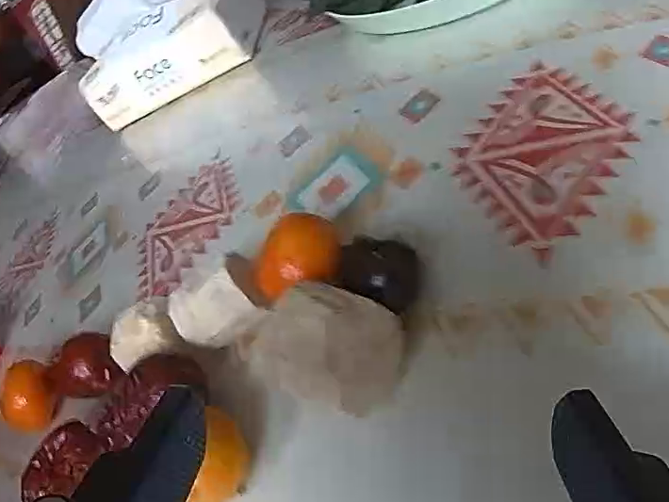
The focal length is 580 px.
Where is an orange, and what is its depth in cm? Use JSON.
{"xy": [303, 249], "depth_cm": 18.9}
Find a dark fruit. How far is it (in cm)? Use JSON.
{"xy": [383, 269], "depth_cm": 17.6}
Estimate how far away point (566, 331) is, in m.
0.157
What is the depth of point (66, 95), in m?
0.656
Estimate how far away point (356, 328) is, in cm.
15.3
